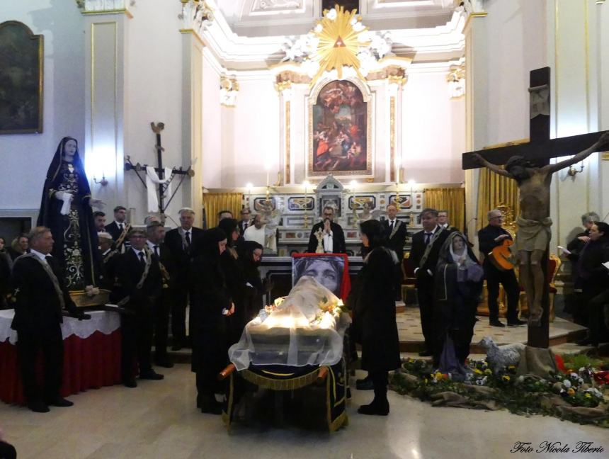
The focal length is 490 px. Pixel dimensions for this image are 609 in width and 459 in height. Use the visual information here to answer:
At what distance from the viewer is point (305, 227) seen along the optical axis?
13.2m

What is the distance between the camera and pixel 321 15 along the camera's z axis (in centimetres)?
1514

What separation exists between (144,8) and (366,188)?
7049 mm

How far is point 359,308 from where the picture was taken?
4.65 metres

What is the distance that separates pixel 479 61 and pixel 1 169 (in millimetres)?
11017

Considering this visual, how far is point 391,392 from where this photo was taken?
5387mm

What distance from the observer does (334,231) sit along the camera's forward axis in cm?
853

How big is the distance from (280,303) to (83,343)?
223 cm

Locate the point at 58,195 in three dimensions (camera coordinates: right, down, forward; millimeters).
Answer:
(-2748, -376, 5504)

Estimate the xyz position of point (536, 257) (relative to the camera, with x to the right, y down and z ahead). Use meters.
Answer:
(2.40, 0.29, 5.11)

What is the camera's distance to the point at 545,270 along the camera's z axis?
17.0ft

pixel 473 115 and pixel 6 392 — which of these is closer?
pixel 6 392

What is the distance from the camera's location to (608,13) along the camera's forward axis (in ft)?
30.7

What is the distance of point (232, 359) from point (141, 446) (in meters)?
0.98

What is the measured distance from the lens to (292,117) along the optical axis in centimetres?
1485

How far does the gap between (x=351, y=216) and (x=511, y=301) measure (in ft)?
19.3

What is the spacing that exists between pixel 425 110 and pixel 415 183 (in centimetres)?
257

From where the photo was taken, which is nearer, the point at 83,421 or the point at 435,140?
the point at 83,421

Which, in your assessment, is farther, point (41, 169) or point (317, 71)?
point (317, 71)

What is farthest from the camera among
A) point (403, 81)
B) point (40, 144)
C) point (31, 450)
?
point (403, 81)

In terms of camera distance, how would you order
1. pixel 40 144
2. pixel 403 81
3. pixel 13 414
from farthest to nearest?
1. pixel 403 81
2. pixel 40 144
3. pixel 13 414

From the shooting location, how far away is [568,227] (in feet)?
29.4

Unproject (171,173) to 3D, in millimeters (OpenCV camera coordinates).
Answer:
(-2996, -1264, 11062)
